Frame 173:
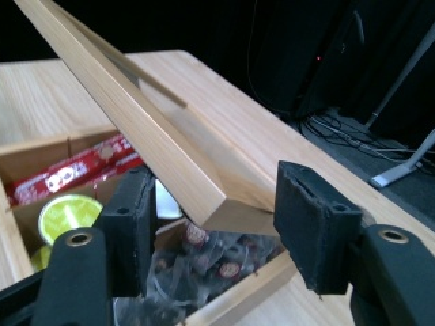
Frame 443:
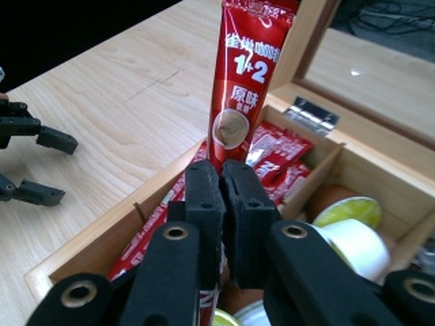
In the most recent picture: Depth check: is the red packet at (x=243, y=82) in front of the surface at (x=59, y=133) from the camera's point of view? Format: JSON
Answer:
{"estimate": true}
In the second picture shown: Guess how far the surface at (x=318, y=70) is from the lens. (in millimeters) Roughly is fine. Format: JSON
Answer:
{"estimate_mm": 398}
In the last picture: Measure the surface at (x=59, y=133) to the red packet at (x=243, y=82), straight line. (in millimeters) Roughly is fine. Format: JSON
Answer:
{"estimate_mm": 274}
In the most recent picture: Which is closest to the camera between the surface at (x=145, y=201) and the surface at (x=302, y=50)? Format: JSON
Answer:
{"estimate": "surface at (x=145, y=201)"}
